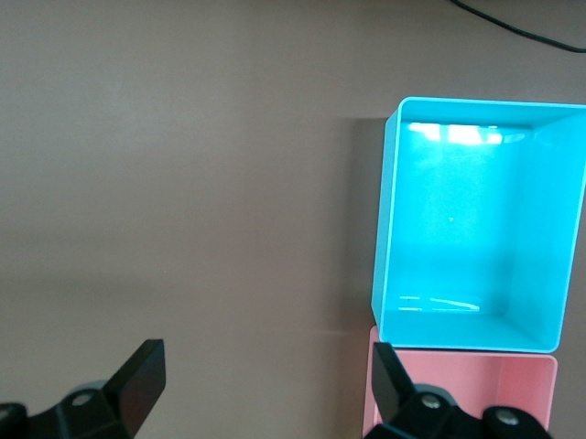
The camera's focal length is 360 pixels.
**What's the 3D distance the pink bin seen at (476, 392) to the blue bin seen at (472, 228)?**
Roughly 27.8 centimeters

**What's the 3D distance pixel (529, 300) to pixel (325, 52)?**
Roughly 46.9 centimeters

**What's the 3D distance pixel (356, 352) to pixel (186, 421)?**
Roughly 30.9 centimeters

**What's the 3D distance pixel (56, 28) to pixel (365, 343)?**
Roughly 66.5 centimeters

